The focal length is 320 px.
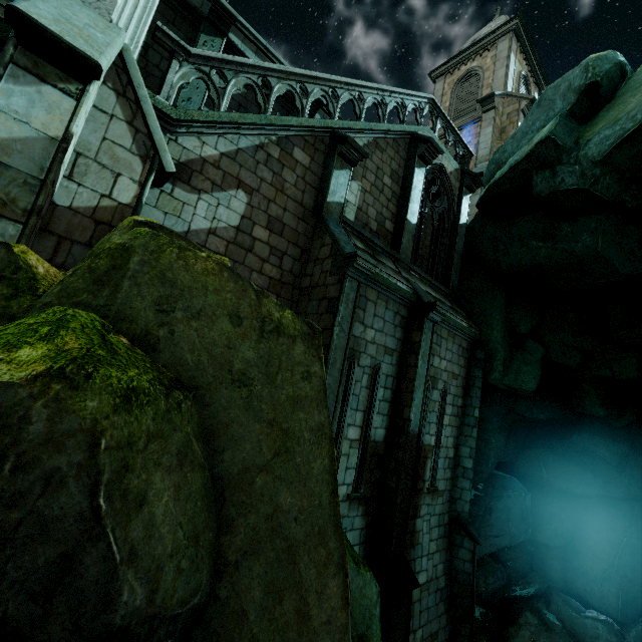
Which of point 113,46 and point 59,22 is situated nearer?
point 59,22

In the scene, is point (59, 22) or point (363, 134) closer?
point (59, 22)

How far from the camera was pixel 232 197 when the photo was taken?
6.64 meters

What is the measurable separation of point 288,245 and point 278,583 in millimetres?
6613

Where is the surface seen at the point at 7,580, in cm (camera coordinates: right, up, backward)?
(-101, -84, -104)

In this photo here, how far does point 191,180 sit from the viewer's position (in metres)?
6.11

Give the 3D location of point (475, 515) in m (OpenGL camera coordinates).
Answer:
(6.42, -8.04, -13.30)

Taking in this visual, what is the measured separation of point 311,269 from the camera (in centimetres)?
746

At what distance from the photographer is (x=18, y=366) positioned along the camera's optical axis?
123 centimetres

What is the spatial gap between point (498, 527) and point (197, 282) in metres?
17.0

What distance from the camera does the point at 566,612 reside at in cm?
1354

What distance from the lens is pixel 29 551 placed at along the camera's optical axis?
106 centimetres

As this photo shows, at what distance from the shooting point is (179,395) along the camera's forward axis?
1.76m

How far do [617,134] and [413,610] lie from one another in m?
12.4

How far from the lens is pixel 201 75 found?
6188mm

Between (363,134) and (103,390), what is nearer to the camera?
(103,390)

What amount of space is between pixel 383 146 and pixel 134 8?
7049mm

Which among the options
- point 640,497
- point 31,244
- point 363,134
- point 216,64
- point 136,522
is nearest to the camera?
point 136,522

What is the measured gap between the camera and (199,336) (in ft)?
7.16

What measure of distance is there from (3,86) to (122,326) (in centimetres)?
337

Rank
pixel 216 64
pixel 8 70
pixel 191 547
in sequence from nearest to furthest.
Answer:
pixel 191 547 < pixel 8 70 < pixel 216 64

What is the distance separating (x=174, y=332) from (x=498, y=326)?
11.4 m

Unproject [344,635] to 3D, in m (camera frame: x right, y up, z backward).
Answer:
(0.14, -1.92, -1.96)
